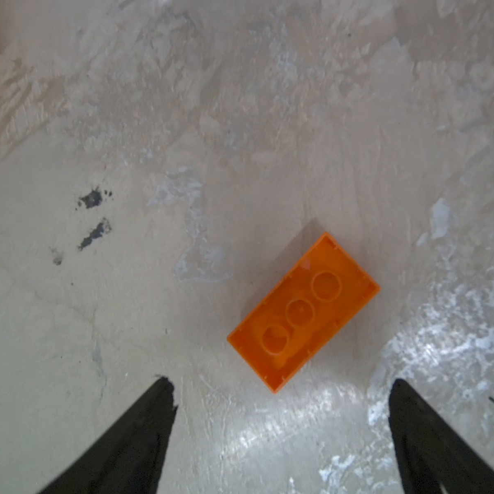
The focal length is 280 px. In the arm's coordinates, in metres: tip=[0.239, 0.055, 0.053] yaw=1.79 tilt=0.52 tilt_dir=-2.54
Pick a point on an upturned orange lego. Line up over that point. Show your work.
Upturned orange lego: at (303, 312)
Going straight down, the gripper lands at: (291, 366)
Error right in the image: about 0.005 m
Error up in the image: about 0.022 m
Image right, in the arm's axes = (cos(yaw), sin(yaw)) = (cos(1.79), sin(1.79)) = (-0.217, 0.976)
Image up, in the arm's axes = (-sin(yaw), cos(yaw)) = (-0.976, -0.217)
Move = error right * image right + error up * image up = 0.005 * (-0.217, 0.976) + 0.022 * (-0.976, -0.217) = (-0.023, 0.000) m
New position = tip + move = (0.239, 0.055) + (-0.023, 0.000) = (0.216, 0.055) m
Length of the move = sqrt((-0.023)^2 + 0.000^2) = 0.023 m
Lined up before the move (within 0.02 m)? 0.023 >= 0.02, so no
